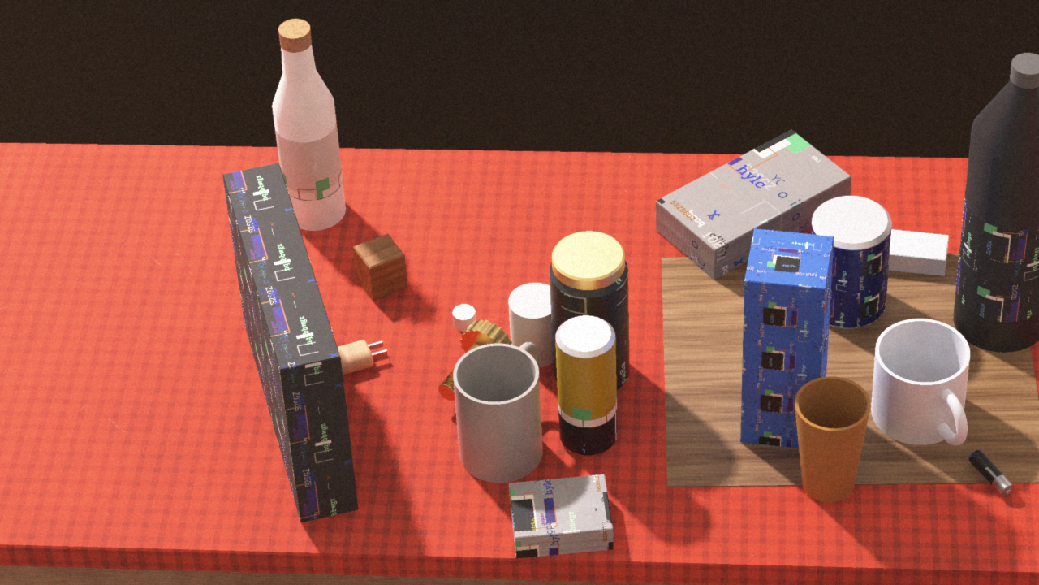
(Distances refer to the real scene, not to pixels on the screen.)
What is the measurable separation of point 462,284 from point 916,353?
44.9 centimetres

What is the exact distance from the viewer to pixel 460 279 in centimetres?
269.9

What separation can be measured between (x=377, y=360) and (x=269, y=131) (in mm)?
658

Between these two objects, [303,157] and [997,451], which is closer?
[997,451]

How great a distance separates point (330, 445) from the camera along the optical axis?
7.943ft

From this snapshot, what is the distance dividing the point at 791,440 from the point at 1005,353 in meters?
0.237

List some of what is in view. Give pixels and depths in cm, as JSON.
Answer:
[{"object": "can", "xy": [587, 385], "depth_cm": 245.5}]

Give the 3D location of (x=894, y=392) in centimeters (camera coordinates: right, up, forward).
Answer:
(33.6, -8.9, 248.4)

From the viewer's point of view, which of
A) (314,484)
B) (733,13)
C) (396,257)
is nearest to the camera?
(314,484)

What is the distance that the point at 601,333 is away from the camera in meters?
2.447

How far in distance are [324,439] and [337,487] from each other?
0.063 meters

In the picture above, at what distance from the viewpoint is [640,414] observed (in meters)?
2.559

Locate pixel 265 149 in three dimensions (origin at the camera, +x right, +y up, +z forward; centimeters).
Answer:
(-26.2, 14.7, 285.2)

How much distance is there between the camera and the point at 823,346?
243.8 cm

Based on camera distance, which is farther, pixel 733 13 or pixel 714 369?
pixel 733 13

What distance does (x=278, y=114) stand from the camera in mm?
2671

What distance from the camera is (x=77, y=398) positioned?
260.2 cm

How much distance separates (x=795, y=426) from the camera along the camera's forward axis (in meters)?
2.499
